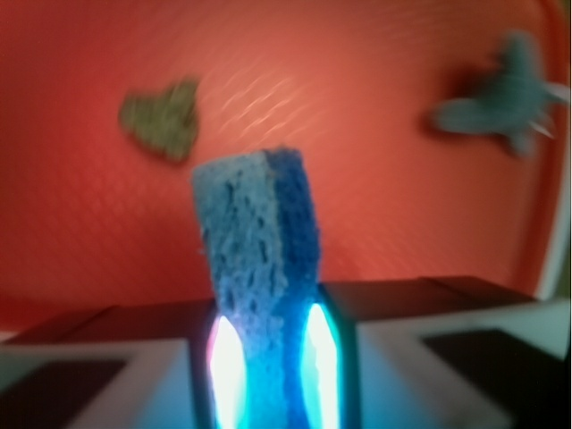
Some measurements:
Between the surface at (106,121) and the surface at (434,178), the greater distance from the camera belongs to the surface at (434,178).
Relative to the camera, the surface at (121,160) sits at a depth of six inches.
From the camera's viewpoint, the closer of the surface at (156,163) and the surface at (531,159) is the surface at (156,163).
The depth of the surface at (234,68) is six inches.
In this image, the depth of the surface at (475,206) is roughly seven inches.
